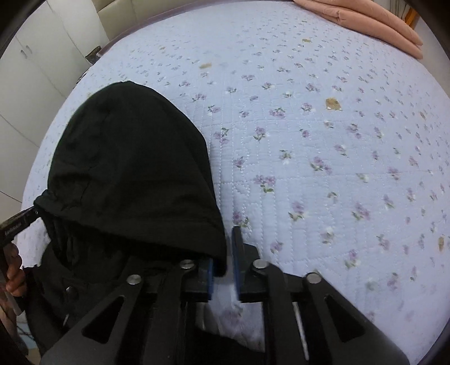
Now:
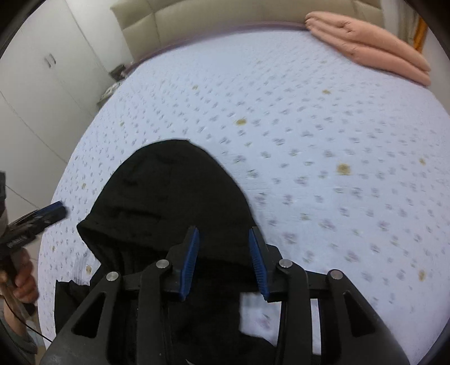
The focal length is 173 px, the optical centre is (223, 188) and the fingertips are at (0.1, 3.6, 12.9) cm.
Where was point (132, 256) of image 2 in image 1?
[69, 229]
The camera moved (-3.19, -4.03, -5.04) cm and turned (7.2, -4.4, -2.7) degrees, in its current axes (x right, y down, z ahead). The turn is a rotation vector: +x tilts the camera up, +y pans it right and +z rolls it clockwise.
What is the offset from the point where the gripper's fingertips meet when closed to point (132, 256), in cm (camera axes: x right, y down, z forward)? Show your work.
In image 1: (69, 229)
Lens distortion: too large to triangulate
Estimated depth ≈ 18.1 cm
Right of the camera ≈ -11.3 cm
Down from the camera ≈ 8.5 cm
Offset = (right, down, depth) - fingertips = (-11.3, 8.5, 18.1) - (0.1, 3.6, 12.9) = (-11.4, 4.9, 5.2) cm
Between the fingers? no
